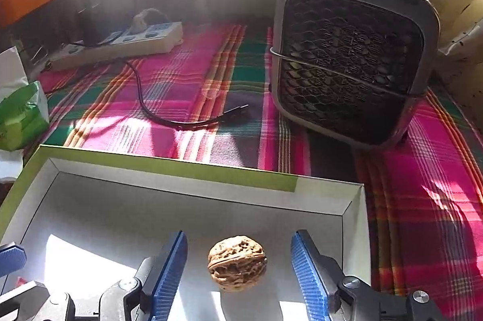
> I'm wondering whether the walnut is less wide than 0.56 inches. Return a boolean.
false
